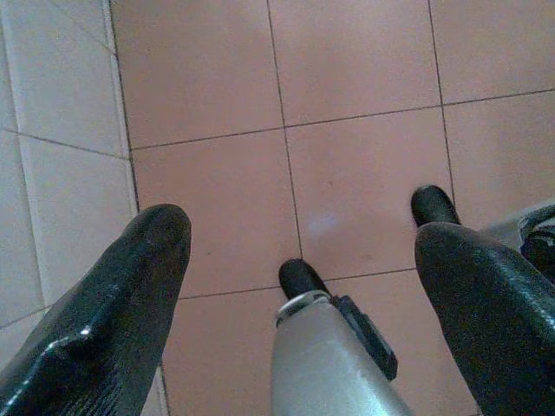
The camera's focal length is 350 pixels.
Tell me the distance from the camera to pixel column 446, row 104. Measure in cm. No need to be exact. Format: JSON
Answer: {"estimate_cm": 66}
which of pixel column 440, row 165 and pixel column 522, row 361 does the camera see from farther away
Format: JSON
Answer: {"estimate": "pixel column 440, row 165"}
Estimate the true distance between pixel column 522, row 361 and pixel column 282, row 241. Measure in cm. No need to be exact. Format: JSON
Answer: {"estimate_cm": 63}
Looking at this photo, is pixel column 129, row 230 farther from the camera than pixel column 473, row 40? Format: JSON
Answer: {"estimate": false}
What's the z-distance of pixel column 282, row 241 from the camera? Measure in cm. No need to be exact. Format: JSON
Answer: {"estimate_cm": 69}
How far off is pixel column 327, row 238 from whoever took this picture? Measure in cm. No need to be exact. Format: JSON
Answer: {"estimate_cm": 69}
What is the true 3D distance from pixel column 129, row 230 to pixel column 327, row 238? Measure in cm. No need to be exact. Format: JSON
Answer: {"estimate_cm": 62}
